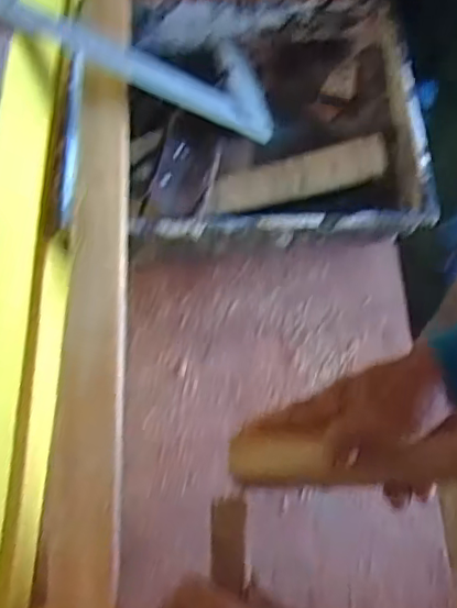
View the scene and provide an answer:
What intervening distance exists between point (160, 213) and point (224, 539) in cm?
27.0

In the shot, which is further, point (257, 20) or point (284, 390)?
point (257, 20)

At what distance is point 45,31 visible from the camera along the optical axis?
51.1 cm

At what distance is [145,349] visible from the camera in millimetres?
574

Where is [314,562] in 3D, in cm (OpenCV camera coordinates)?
(6.4, 19.1, 48.7)

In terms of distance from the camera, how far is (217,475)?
0.523 m

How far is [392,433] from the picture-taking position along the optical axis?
401 millimetres

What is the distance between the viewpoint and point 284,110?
0.639 m

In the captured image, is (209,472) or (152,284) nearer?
(209,472)

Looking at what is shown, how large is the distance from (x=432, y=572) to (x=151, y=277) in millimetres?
335

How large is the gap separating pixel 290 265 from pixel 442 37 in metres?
0.342

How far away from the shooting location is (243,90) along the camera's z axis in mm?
625

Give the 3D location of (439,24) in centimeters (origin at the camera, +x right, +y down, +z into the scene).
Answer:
(23.3, -30.9, 69.6)

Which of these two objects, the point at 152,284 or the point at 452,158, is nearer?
the point at 152,284

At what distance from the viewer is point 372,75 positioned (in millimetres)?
651

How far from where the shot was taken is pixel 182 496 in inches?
20.42

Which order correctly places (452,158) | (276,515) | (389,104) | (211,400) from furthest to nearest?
(452,158) > (389,104) > (211,400) > (276,515)

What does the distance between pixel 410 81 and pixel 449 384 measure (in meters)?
0.330

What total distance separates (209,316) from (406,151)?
0.250 metres

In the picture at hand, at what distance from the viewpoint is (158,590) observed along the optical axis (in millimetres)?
481

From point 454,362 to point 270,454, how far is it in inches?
5.38

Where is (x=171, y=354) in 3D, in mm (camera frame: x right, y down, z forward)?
(-48, 43, 575)

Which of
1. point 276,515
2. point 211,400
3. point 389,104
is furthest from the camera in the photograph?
point 389,104
